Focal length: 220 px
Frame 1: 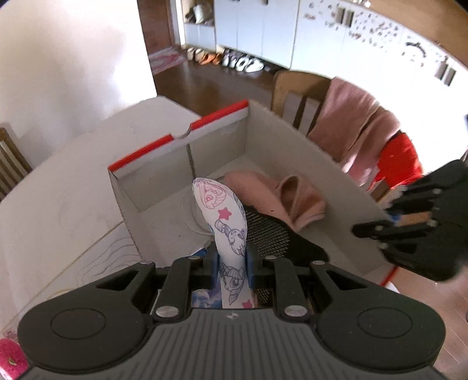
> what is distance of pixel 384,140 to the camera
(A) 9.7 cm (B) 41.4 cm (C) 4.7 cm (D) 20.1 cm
B
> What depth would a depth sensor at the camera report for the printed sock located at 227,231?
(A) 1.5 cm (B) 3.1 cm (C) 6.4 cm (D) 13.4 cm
D
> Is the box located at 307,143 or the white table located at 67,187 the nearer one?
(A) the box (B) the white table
A
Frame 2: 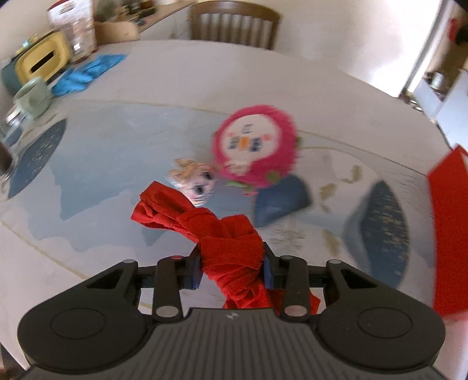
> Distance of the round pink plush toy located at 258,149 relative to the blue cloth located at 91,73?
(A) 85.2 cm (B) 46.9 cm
B
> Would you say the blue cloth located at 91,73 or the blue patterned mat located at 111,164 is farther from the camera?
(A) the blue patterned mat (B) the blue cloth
B
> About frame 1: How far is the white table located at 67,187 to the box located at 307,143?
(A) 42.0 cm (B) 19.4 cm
A
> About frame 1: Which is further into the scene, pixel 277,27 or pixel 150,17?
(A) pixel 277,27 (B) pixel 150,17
B
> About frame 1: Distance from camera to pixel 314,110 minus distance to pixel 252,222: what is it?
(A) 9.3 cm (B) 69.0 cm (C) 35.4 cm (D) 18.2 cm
C
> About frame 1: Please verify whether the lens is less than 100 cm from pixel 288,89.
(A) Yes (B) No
A
